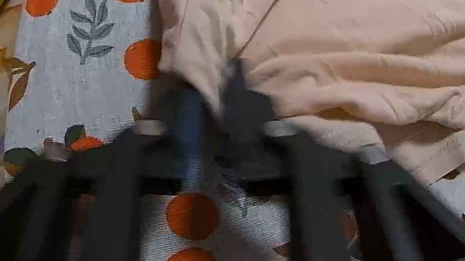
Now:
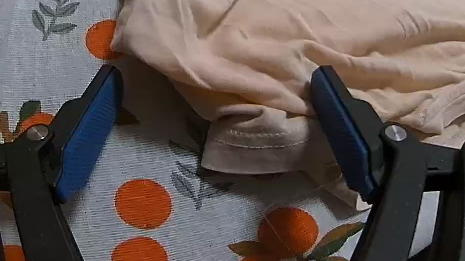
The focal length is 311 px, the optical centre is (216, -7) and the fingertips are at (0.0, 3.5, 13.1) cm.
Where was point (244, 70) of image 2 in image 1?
[284, 84]
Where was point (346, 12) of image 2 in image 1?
[374, 15]
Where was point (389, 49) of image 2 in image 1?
[418, 51]
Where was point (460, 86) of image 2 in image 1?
out of view
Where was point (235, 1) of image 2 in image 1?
[266, 15]
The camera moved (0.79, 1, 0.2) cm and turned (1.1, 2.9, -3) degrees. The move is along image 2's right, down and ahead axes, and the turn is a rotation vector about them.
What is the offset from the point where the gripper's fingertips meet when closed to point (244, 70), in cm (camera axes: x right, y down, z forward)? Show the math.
Match in image 1: (284, 84)
Lens distortion: too large to triangulate
Depth by eye ≈ 11.0 cm
Right of the camera = (x - centre x) * depth / focal length = (244 - 216) * 11.0 / 311 = 1.0 cm
Down from the camera = (y - centre y) * depth / focal length = (70 - (-7)) * 11.0 / 311 = 2.7 cm
From the fingertips = (right, down, depth) - fingertips = (1.0, 2.7, 11.0) - (0.0, 3.5, 13.1) = (1.0, -0.8, -2.1) cm
Is that point where the fingertips would close? maybe
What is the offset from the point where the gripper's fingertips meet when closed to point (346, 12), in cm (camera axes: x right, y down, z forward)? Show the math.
Match in image 1: (374, 15)
Lens distortion: too large to triangulate
Depth by eye ≈ 15.1 cm
Right of the camera ≈ 6.7 cm
Down from the camera ≈ 1.0 cm
From the fingertips = (right, down, depth) - fingertips = (6.7, 1.0, 15.1) - (0.0, 3.5, 13.1) = (6.7, -2.5, 2.0) cm
Is that point where the fingertips would close? no
